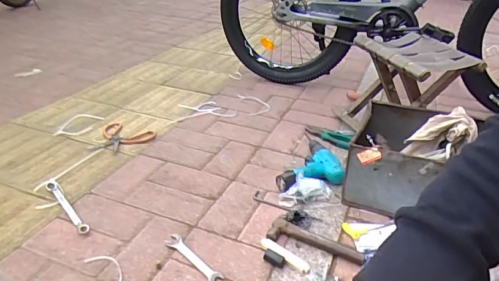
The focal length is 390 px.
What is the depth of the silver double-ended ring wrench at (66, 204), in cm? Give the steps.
Edge pixels: (48, 180), (87, 233)
Physical size across the view ≈ 14.7 cm
Apparent size = √((87 - 48)² + (233 - 180)²) = 66 px
Distance from the camera = focal length × physical size / apparent size = 390 × 14.7 / 66 = 86.9 cm
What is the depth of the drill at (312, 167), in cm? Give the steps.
Edge pixels: (275, 177), (344, 177)
Physical size across the view ≈ 18.7 cm
Apparent size = 344 - 275 = 69 px
Distance from the camera = focal length × physical size / apparent size = 390 × 18.7 / 69 = 105.7 cm
